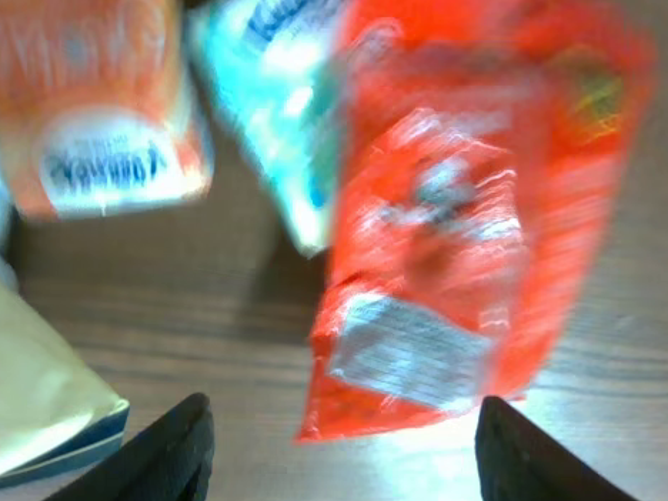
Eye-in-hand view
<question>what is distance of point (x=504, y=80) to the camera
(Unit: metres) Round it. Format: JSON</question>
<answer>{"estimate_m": 0.13}</answer>
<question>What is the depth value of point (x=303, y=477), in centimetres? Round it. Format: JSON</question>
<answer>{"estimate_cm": 20}</answer>
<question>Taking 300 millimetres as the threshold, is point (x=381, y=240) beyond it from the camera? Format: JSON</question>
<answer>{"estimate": false}</answer>
